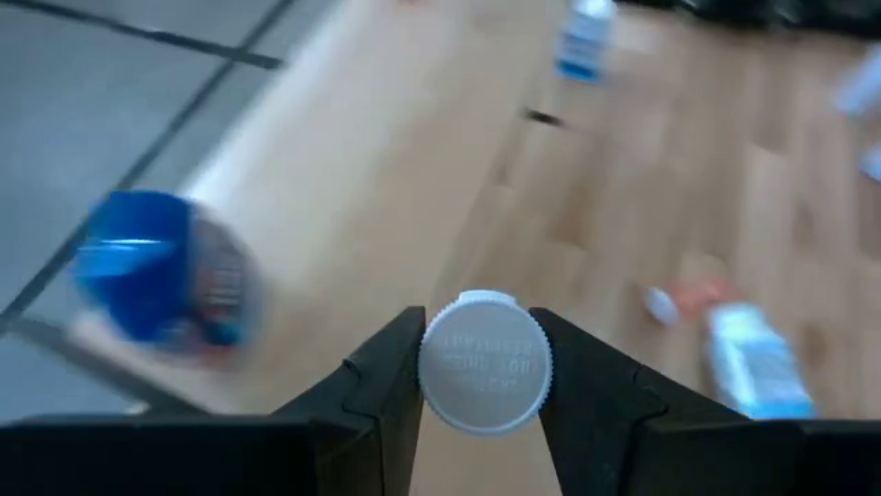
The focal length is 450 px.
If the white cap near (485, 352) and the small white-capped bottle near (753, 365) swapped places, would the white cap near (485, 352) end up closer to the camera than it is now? no
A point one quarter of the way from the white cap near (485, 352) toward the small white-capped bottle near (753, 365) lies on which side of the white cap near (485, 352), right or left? right
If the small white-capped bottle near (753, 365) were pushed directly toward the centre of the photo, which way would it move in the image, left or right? left
